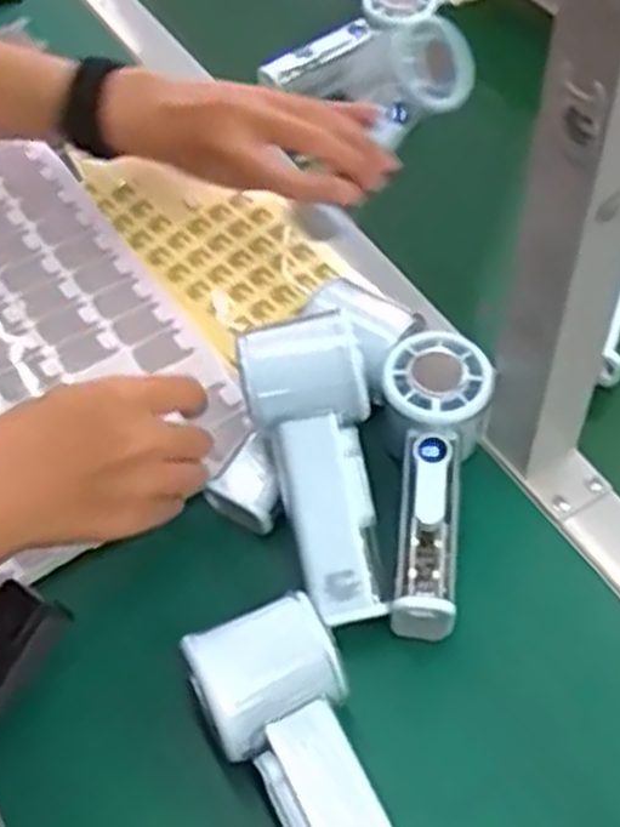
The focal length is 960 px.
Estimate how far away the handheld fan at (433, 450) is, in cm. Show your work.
Opposite edges: (445, 331), (396, 636)
True size ≈ 15.7 cm
Apparent size = √((445 - 396)² + (636 - 331)²) = 309 px
Distance from the camera = focal length · true size / apparent size = 960 · 15.7 / 309 = 48.8 cm
